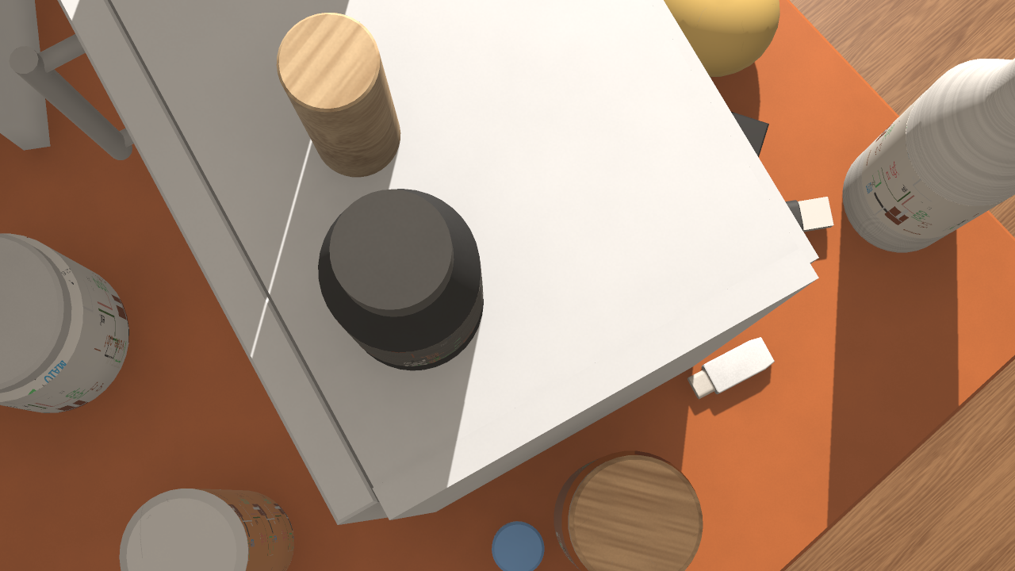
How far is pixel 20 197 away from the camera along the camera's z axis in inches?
28.37

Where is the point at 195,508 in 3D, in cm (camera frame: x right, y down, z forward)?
(-12.8, 9.2, 56.4)

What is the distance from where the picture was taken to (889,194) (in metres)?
0.649

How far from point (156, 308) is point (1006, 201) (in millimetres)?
989

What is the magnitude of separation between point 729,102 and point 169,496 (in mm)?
356

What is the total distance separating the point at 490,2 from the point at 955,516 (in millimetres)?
1073

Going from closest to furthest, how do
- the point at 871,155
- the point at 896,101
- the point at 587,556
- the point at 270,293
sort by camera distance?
1. the point at 270,293
2. the point at 587,556
3. the point at 871,155
4. the point at 896,101

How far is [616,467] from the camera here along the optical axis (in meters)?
0.580

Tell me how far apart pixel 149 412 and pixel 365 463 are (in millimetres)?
319

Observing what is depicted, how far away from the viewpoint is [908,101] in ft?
4.677

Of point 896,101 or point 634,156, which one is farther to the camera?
point 896,101

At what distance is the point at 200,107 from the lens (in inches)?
17.09

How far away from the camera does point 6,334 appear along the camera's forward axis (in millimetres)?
605

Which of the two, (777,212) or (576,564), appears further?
(576,564)

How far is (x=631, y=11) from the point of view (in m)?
0.439

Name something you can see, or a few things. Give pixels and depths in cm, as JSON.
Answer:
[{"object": "jar", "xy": [629, 515], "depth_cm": 57.7}, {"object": "bottle", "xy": [403, 278], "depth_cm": 33.5}]

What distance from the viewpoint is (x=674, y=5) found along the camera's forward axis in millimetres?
678

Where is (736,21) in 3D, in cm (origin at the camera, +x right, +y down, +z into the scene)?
(11.2, -12.9, 67.2)
